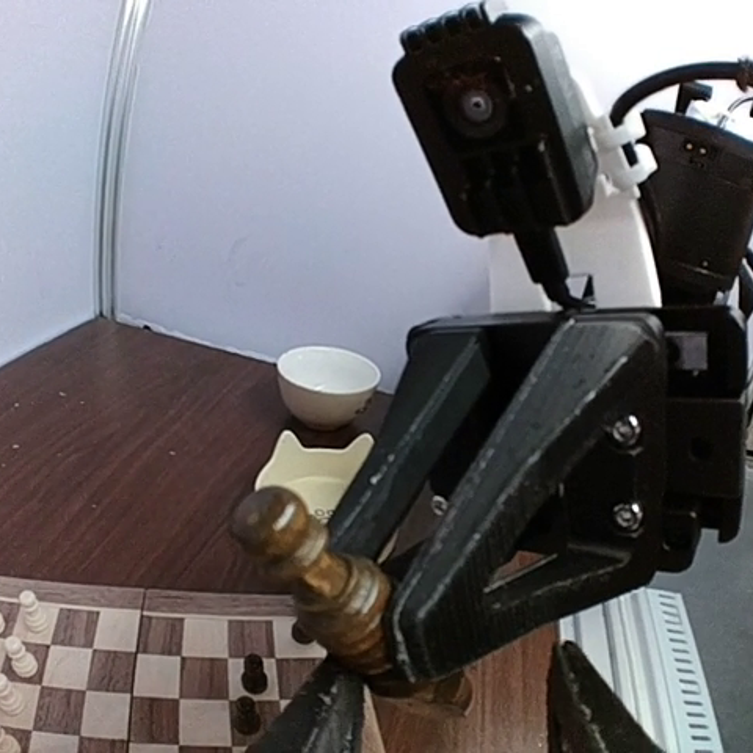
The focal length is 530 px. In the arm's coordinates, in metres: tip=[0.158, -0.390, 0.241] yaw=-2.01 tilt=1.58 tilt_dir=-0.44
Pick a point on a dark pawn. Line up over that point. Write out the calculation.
Dark pawn: pixel (254, 678)
Spot straight below the gripper: (457, 665)
Offset right in the picture ≈ -0.080 m
Offset up in the picture ≈ 0.106 m (as if seen from straight overhead; perspective puts the point's pixel below the landing spot)
Picture right, in the arm's axes = (cos(yaw), sin(yaw)) = (cos(-2.01), sin(-2.01)) = (-0.425, -0.905)
Picture up, in the arm's axes = (-sin(yaw), cos(yaw)) = (0.905, -0.425)
Move = offset right × picture right + offset up × picture up = -0.080 × (-0.425, -0.905) + 0.106 × (0.905, -0.425) = (0.130, 0.027) m
New position = tip + move = (0.158, -0.390) + (0.130, 0.027) = (0.288, -0.363) m
Length of the move = √(0.130² + 0.027²) = 0.133 m
Lined up already (within 0.02 m)? 0.133 ≥ 0.02, so no
